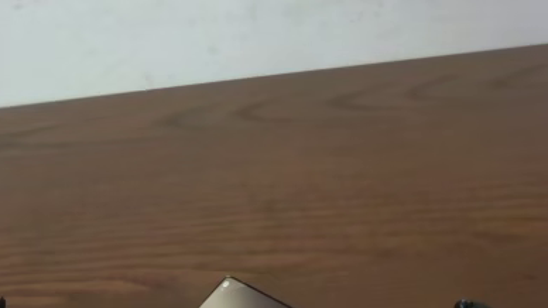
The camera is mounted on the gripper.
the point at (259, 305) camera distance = 287 millimeters
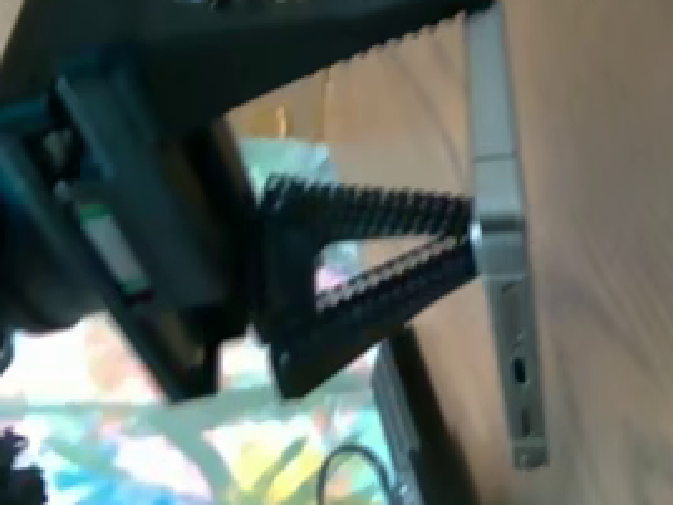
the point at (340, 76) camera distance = 794 millimeters
